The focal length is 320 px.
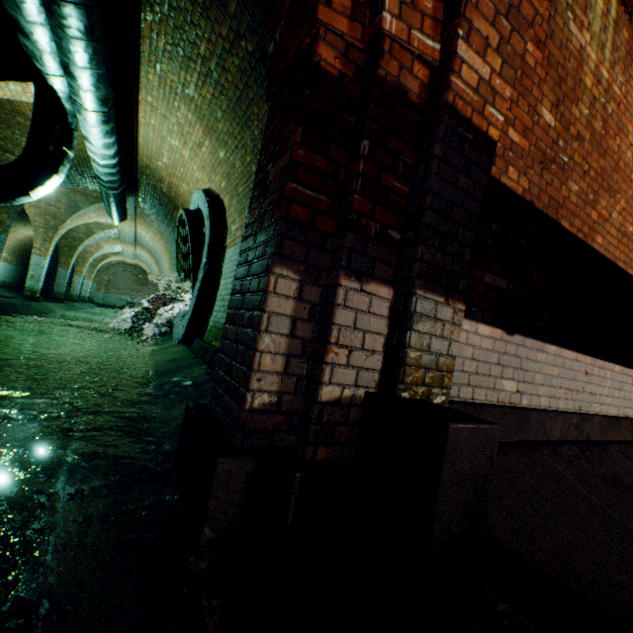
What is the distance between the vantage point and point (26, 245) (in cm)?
2414

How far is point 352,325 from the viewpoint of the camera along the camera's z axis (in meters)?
1.56

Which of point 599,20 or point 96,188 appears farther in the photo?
point 96,188

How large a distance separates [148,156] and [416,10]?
813 centimetres

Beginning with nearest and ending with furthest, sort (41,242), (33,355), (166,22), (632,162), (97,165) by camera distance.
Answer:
(632,162) < (166,22) < (33,355) < (97,165) < (41,242)

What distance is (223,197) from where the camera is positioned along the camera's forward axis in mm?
5992

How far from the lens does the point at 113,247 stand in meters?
22.0

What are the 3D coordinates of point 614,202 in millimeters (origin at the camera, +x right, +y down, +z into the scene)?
(3110, -1191, 3301)

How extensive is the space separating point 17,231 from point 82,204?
1373 centimetres

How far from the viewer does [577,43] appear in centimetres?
279

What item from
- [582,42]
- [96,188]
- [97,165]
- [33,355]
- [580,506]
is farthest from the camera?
[96,188]

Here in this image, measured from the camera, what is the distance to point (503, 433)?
7.40ft

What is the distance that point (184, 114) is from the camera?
5551 mm

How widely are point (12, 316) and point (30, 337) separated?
7.79 ft

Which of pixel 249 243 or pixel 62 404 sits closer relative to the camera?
pixel 249 243

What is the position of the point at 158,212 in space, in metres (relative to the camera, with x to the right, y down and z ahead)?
(-5.73, -3.79, 11.49)

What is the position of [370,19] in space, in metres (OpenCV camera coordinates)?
(0.28, -1.56, 1.66)

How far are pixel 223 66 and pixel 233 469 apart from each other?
483cm

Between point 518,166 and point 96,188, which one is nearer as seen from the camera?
point 518,166

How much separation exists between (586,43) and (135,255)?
2693 centimetres

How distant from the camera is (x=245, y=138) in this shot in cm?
450

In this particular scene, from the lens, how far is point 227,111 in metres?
4.59

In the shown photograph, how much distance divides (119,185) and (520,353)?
367 inches
